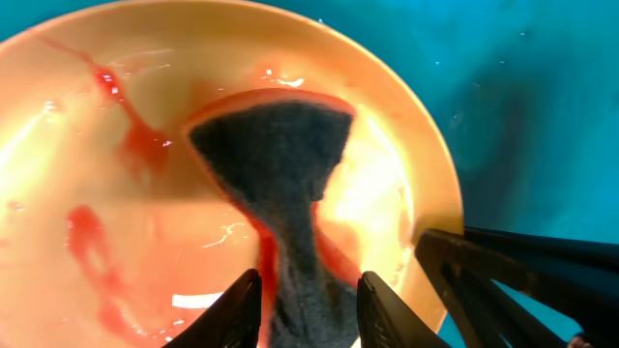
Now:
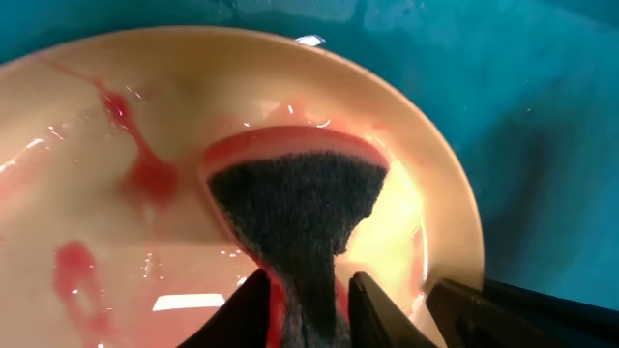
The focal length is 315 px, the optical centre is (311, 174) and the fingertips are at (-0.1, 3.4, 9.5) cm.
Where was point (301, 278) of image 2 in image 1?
[282, 218]
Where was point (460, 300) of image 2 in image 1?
[443, 245]
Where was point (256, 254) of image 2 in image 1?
[240, 202]
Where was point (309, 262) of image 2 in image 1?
[285, 201]
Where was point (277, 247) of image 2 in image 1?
[257, 193]
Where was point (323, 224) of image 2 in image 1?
[293, 166]
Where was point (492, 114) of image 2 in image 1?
[464, 68]
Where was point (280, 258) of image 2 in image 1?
[263, 203]
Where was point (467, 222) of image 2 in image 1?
[443, 172]
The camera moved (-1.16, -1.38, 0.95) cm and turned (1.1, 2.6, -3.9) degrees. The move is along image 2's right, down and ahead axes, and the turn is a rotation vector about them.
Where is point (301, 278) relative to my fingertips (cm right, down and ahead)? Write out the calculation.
Match in image 1: (282, 218)
Lens distortion: small
Corrected for the turn = (282, 218) rotated by (-1.1, -2.6, 3.9) degrees = (264, 222)
Shift in y = 222 - 278 = -56 px
Pixels from centre = 222 - 174 = 48 px
Depth = (focal length * move down - pixels from centre * move ahead) / shift = (315 * (-1.38) - 48 * 0.95) / (-56) = (-434.7 - 45.6) / (-56) = -480.3 / (-56) = 8.6 cm
Right of the camera = (x - centre x) * depth / focal length = (301 - 311) * 8.6 / 315 = -0.3 cm
Down from the camera = (y - centre y) * depth / focal length = (278 - 174) * 8.6 / 315 = 2.8 cm
From the fingertips = (right, down, depth) - fingertips = (-0.3, 2.8, 8.6) - (-0.1, 3.4, 9.5) = (-0.2, -0.6, -0.9) cm
Between the fingers? yes
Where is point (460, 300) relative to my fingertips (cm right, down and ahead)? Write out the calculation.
Match in image 1: (443, 245)
Lens distortion: small
Corrected for the turn = (443, 245) rotated by (-1.1, -2.6, 3.9) degrees = (422, 258)
Shift in y = 258 - 300 = -42 px
Pixels from centre = 258 - 174 = 84 px
Depth = (focal length * move down - pixels from centre * move ahead) / shift = (315 * (-1.38) - 84 * 0.95) / (-42) = (-434.7 - 79.8) / (-42) = -514.5 / (-42) = 12.2 cm
Right of the camera = (x - centre x) * depth / focal length = (460 - 311) * 12.2 / 315 = 5.8 cm
Down from the camera = (y - centre y) * depth / focal length = (300 - 174) * 12.2 / 315 = 4.9 cm
From the fingertips = (right, down, depth) - fingertips = (5.8, 4.9, 12.2) - (-0.1, 3.4, 9.5) = (5.9, 1.5, 2.7) cm
Between the fingers? no
